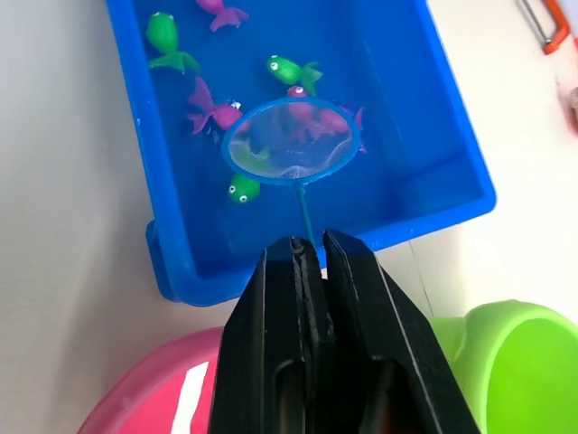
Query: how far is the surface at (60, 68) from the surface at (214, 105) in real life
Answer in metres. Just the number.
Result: 0.085
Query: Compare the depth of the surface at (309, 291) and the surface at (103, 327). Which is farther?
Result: surface at (103, 327)
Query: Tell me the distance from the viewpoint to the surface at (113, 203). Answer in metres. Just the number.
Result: 0.193
